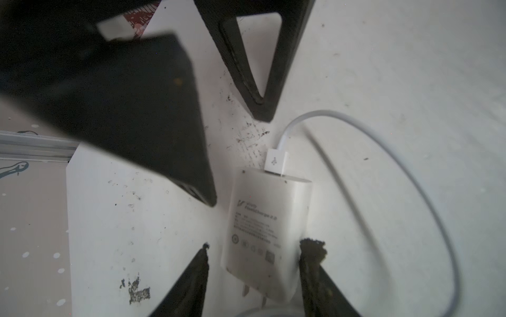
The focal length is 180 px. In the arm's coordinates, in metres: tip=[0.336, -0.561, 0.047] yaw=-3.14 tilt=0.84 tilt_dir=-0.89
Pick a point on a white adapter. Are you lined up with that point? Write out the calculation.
White adapter: pixel (269, 200)
Going straight down, the gripper lands at: (255, 255)
Gap right in the image ≈ 0.009 m
Gap up in the image ≈ 0.028 m
Image right, in the arm's axes = (cos(yaw), sin(yaw)) = (cos(-3.14), sin(-3.14)) = (-1.000, -0.002)
Image up, in the arm's axes = (-sin(yaw), cos(yaw)) = (0.002, -1.000)
Move = gap right * image right + gap up * image up = 0.009 * (-1.000, -0.002) + 0.028 * (0.002, -1.000) = (-0.009, -0.028) m
Target = tip + move = (0.336, -0.561) + (-0.009, -0.028) = (0.327, -0.589) m
Length of the move = sqrt((-0.009)^2 + (-0.028)^2) = 0.029 m
Lined up (within 0.02 m)? 0.029 >= 0.02, so no
